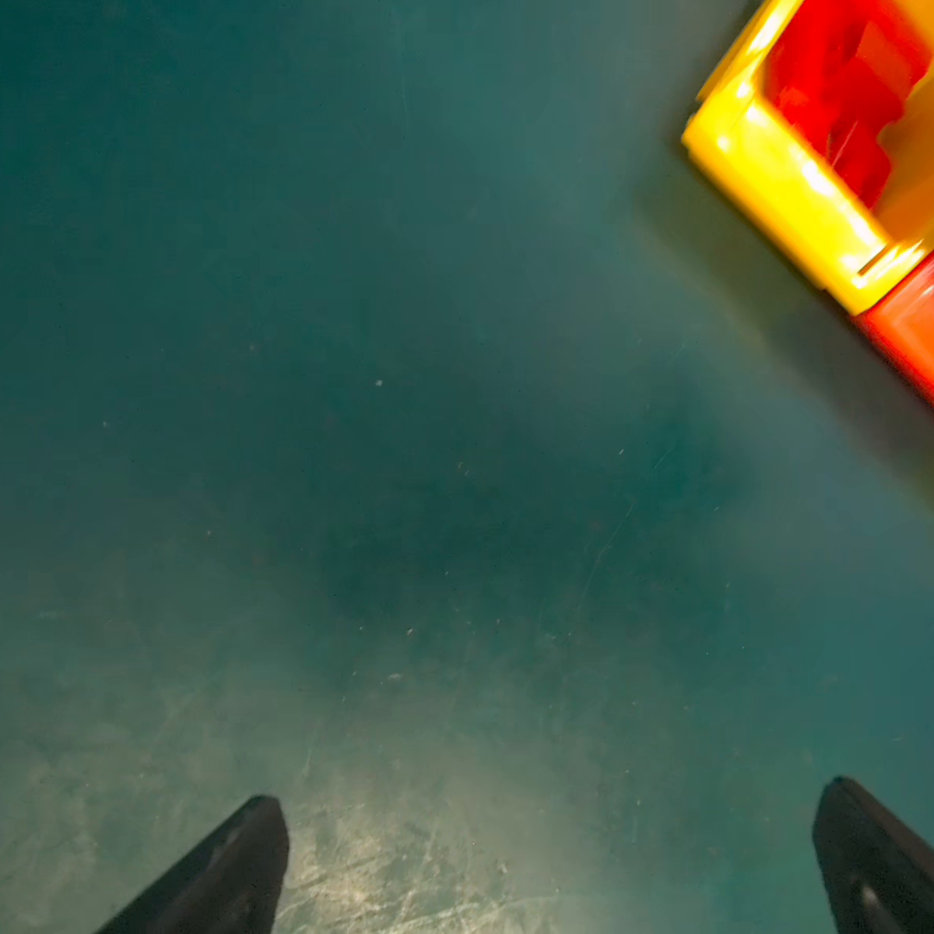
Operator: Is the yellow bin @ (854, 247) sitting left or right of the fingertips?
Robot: right
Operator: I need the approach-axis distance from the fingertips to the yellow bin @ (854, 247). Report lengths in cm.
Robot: 19.9
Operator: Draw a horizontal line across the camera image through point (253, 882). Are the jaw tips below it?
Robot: no
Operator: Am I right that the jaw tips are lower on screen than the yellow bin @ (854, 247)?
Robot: yes
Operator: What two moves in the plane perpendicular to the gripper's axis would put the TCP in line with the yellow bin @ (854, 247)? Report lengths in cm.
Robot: 14.7 to the right; 7.2 up
